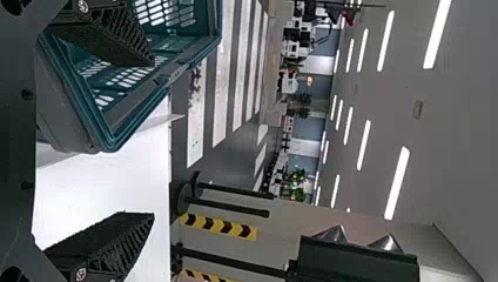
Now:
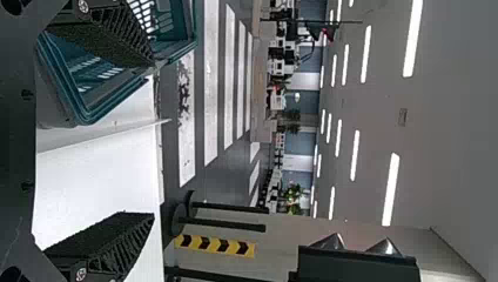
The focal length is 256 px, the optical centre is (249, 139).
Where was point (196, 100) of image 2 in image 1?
[208, 82]
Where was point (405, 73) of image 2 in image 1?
[426, 64]
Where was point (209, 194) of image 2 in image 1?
[215, 174]
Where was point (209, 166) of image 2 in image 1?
[217, 147]
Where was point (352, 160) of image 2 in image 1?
[361, 149]
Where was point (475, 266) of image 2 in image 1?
[475, 266]
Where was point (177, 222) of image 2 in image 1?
[183, 201]
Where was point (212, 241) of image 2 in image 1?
[215, 222]
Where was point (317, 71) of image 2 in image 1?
[332, 54]
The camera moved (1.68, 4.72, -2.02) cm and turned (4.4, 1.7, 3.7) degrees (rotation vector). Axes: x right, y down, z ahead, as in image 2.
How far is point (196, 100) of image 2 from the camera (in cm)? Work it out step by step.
In image 1: (208, 82)
Lens distortion: small
Without the rotation = (208, 82) rotated by (-4.4, -1.7, -3.7) degrees = (198, 105)
Parallax in y = 105 - 100 = 5 px, too small to triangulate
Depth ≈ 286.8 cm
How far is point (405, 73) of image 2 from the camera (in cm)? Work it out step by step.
In image 1: (426, 64)
Lens distortion: small
Without the rotation = (426, 64) rotated by (-4.4, -1.7, -3.7) degrees = (407, 76)
Parallax in y = 76 - 73 = 3 px, too small to triangulate
Depth ≈ 368.9 cm
